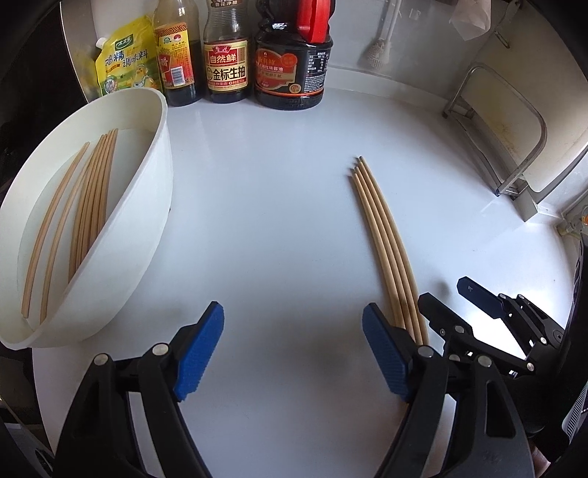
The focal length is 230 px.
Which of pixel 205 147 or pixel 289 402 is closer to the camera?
pixel 289 402

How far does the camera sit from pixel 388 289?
0.556 ft

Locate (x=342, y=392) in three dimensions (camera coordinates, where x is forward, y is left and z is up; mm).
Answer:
(135, -35, -105)

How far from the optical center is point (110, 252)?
0.301ft

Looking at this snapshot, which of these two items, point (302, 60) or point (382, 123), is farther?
point (382, 123)

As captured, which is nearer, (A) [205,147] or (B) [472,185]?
(A) [205,147]

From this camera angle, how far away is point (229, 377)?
13.3 centimetres

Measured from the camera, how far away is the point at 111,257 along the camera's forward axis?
0.311ft

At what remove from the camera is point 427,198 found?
0.222 m

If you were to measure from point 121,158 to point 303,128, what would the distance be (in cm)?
21.7

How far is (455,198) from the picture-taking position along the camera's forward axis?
0.758 ft

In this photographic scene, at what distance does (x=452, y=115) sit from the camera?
315 millimetres

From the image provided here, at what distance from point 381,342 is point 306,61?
284 mm

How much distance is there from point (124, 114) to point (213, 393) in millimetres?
310

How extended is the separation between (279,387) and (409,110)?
0.452 metres

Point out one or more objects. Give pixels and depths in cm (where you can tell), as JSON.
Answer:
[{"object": "sauce bottles", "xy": [226, 55]}, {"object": "white bowl", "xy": [147, 235], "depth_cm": 13.1}]

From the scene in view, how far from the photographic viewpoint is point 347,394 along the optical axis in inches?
5.27

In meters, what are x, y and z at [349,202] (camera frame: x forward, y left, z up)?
(0.205, -0.053, 0.041)
